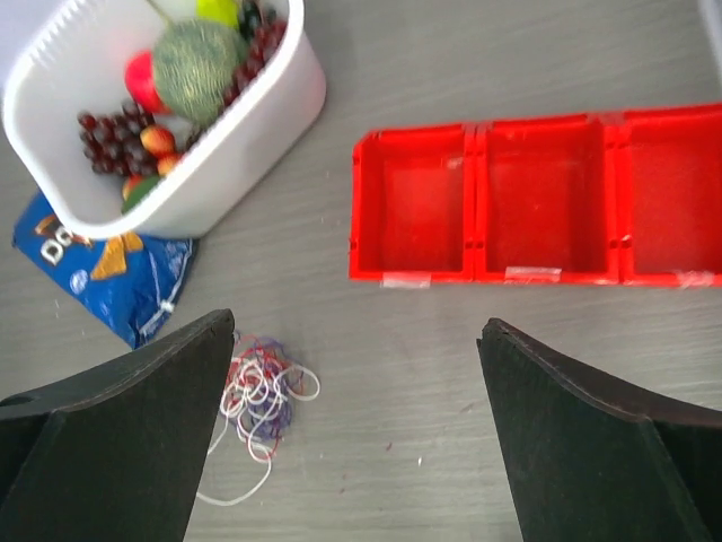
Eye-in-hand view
**Question:** Which of point (32, 330) and point (337, 191) is at the greater distance from the camera?
**Answer:** point (32, 330)

**Question:** Which of point (160, 427) and point (217, 506) is at the greater distance from the camera?
**Answer:** point (217, 506)

**Question:** Which of point (597, 279) and point (426, 245) is at the greater distance from the camera?
**Answer:** point (426, 245)

